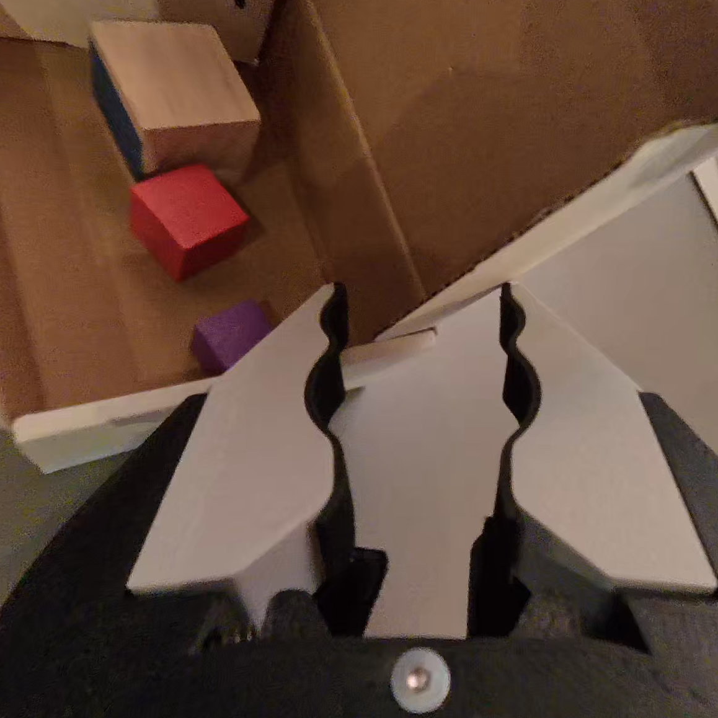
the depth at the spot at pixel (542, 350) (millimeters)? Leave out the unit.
99

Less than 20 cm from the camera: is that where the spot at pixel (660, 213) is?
no

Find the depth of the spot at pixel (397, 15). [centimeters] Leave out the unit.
14.6

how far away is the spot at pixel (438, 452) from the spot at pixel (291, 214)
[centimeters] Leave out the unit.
11.5

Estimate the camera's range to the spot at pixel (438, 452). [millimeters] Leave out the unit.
202

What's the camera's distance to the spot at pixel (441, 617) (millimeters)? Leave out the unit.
183

